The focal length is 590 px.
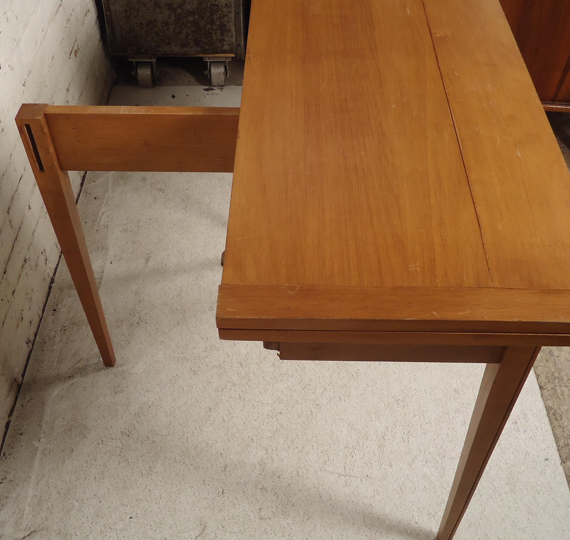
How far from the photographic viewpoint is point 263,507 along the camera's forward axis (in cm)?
123

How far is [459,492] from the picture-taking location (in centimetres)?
102

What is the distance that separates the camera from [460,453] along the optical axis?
1.18 meters

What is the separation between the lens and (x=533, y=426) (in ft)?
4.43

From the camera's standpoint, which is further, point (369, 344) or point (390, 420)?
point (390, 420)

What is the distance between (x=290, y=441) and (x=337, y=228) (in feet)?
2.43

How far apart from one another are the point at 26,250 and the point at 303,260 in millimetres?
1020

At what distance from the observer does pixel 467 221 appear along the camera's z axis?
74 cm

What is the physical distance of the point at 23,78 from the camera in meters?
1.47

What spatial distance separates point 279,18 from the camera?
1.11m

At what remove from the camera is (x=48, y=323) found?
154cm

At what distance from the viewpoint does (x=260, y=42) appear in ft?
3.42

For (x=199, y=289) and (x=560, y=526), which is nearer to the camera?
(x=560, y=526)

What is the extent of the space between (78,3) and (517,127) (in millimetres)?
1596

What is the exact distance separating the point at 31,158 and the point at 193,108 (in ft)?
0.95

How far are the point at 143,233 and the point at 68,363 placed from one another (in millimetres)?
463

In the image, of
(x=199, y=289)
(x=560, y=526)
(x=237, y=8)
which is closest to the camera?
(x=560, y=526)

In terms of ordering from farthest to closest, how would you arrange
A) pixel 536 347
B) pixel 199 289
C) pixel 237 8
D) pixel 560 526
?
pixel 237 8
pixel 199 289
pixel 560 526
pixel 536 347

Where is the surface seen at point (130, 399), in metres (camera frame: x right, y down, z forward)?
(-0.36, 0.30, 1.40)

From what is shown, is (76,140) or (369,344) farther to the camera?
(76,140)

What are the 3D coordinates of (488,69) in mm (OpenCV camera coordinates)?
(342, -337, 975)

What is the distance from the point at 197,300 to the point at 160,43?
1107 millimetres

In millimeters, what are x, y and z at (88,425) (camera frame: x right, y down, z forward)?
(-436, 346, 1350)
